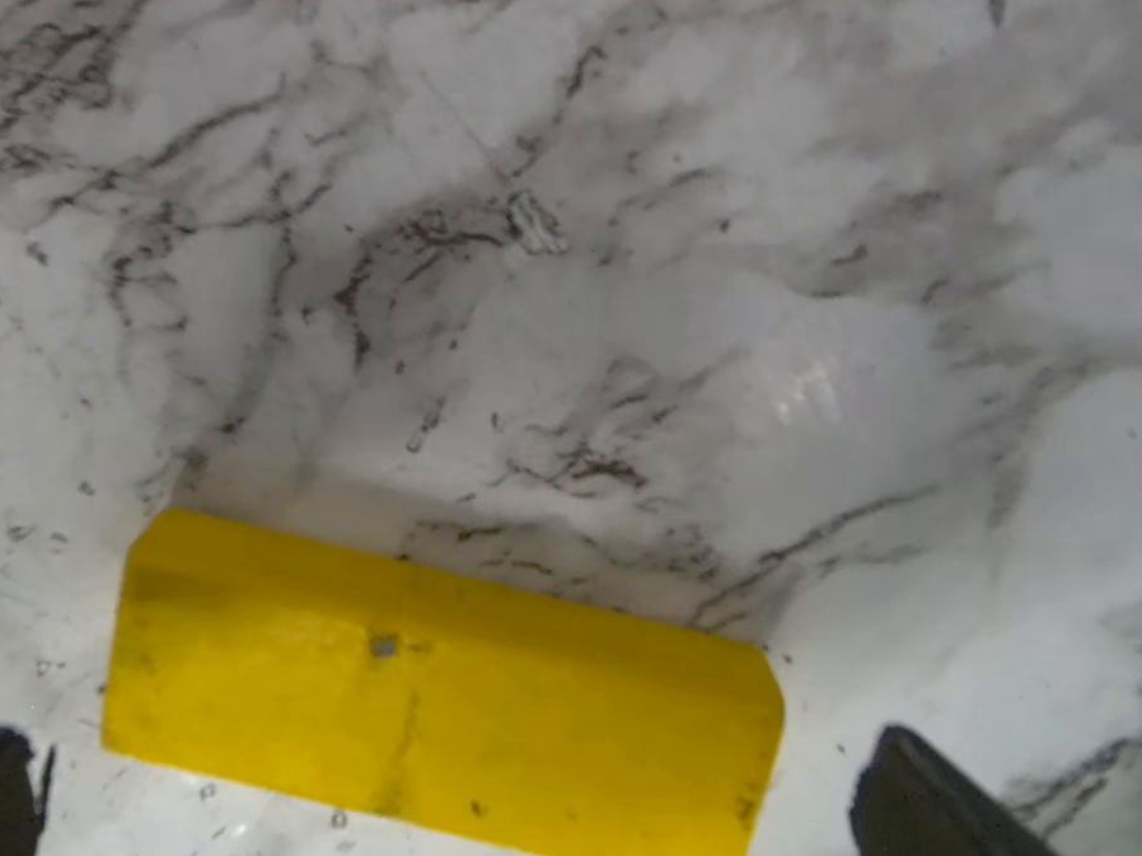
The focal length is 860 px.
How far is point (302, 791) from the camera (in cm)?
11.8
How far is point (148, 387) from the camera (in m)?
0.125
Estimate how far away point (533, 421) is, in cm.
12.3
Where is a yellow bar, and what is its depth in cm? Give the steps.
Pixel: (471, 709)
Endpoints: (117, 622), (767, 780)
Apparent size = √((767 − 117)² + (780 − 622)²) = 669 px
Actual size ≈ 9.0 cm
Distance from the camera = focal length × actual size / apparent size = 860 × 9.0 / 669 = 11.6 cm
